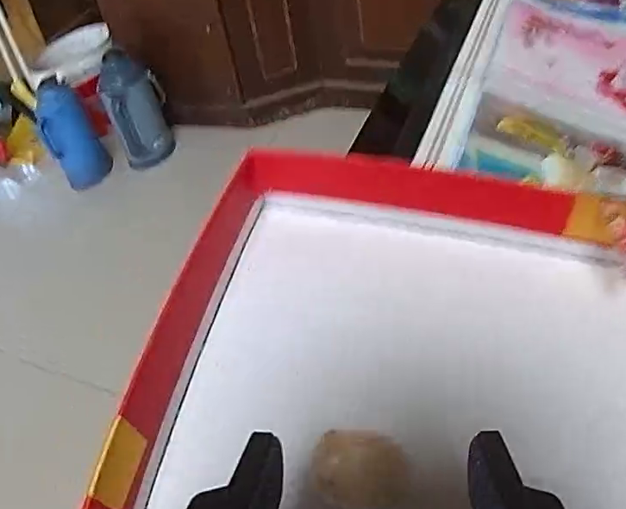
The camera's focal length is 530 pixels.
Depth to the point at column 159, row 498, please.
14.8 cm.
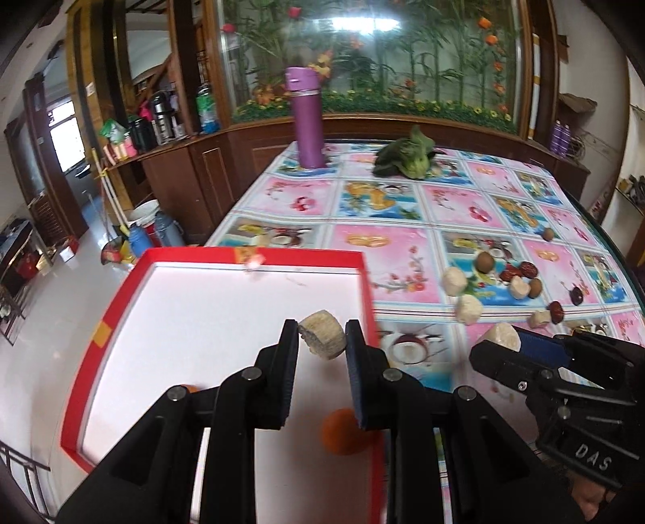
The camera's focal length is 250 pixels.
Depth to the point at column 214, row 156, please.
126.0 cm.
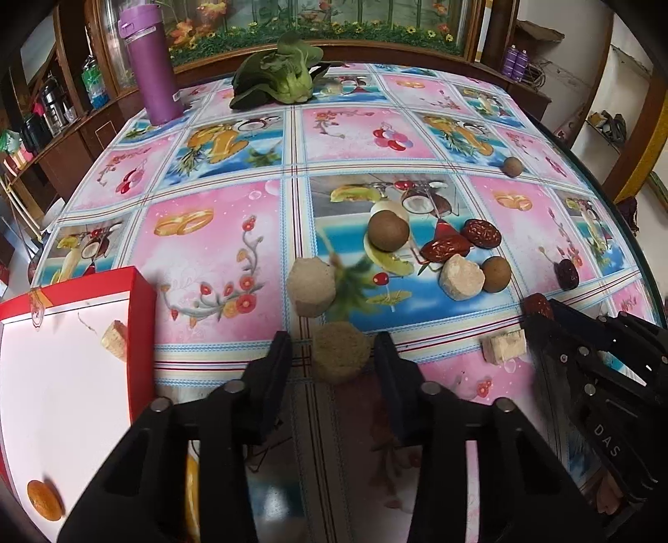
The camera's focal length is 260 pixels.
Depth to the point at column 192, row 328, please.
12.9 cm.
